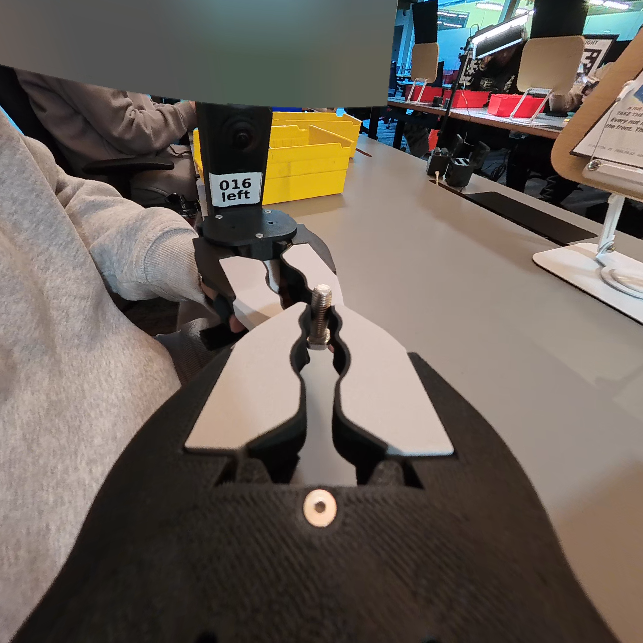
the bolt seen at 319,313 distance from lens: 13.4 cm
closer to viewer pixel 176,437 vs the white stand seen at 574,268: pixel 176,437
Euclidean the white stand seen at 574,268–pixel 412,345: 33.4 cm
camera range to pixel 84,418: 19.8 cm
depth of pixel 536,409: 24.3 cm
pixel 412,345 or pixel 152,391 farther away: pixel 412,345
